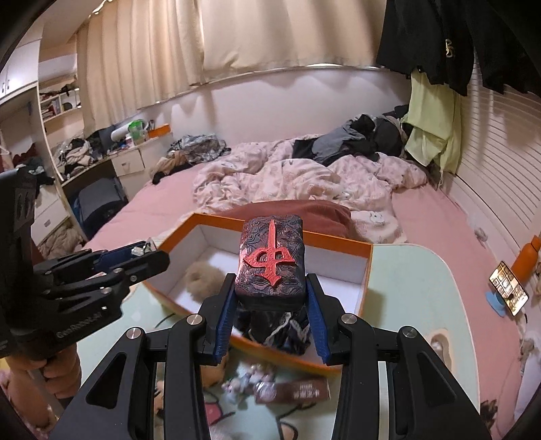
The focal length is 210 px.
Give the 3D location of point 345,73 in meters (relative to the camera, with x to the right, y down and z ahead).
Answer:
(0.484, -0.954, 0.978)

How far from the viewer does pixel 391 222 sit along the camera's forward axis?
474mm

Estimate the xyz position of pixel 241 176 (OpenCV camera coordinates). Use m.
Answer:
(-0.106, -0.205, 0.835)

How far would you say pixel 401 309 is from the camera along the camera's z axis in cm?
18.4

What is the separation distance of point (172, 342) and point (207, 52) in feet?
5.343

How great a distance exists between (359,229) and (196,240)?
0.366m

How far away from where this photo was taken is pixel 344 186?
659 mm

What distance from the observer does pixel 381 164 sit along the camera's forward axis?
825 millimetres

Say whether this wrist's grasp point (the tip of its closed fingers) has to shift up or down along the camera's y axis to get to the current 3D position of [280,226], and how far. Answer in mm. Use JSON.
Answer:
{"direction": "up", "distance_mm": 37}

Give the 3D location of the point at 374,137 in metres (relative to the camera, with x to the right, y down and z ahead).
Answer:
(0.558, -0.468, 0.920)

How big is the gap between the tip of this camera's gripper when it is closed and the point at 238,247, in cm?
16.2

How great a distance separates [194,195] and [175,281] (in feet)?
1.660

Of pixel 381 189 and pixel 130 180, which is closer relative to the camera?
pixel 381 189

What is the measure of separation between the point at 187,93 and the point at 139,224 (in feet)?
3.577

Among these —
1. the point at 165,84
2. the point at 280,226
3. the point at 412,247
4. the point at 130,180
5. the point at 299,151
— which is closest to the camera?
the point at 280,226

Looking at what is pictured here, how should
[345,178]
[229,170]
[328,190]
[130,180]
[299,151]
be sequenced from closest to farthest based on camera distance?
[328,190], [345,178], [229,170], [299,151], [130,180]

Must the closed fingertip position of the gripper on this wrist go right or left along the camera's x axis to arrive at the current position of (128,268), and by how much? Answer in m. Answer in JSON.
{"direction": "left", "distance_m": 0.104}

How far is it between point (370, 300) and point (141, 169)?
157.8 cm

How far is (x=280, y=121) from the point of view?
128.1 cm

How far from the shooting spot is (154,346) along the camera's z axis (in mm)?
61

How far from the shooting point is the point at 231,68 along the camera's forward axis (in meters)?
1.101

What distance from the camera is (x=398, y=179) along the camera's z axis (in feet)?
2.467

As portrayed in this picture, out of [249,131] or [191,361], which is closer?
[191,361]

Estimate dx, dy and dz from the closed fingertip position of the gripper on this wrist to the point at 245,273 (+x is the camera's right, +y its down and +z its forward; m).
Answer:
(-0.013, -0.012, -0.023)

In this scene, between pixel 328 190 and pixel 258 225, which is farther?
pixel 328 190

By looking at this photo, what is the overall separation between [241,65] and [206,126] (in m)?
0.546

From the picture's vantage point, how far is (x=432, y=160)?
0.737 metres
